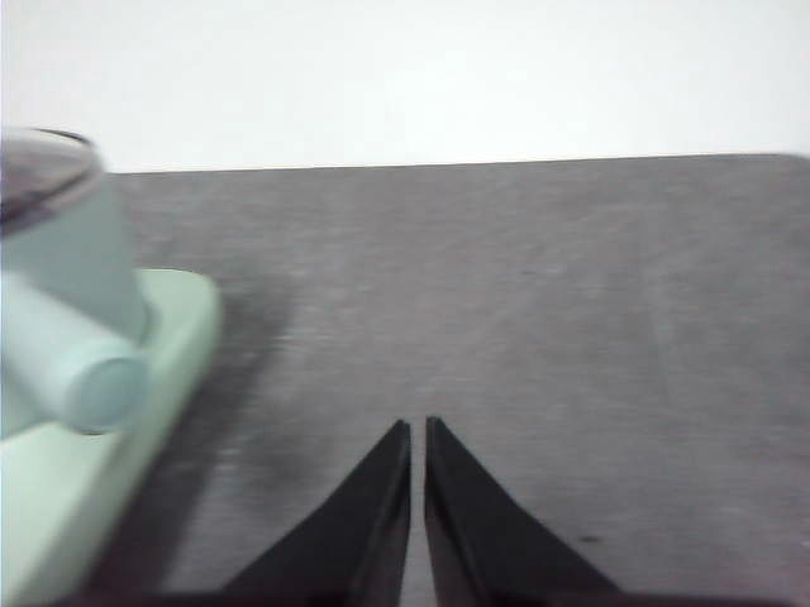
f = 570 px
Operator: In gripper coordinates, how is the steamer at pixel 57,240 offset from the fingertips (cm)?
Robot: Left 14.4 cm, then up 1.2 cm, then forward 12.0 cm.
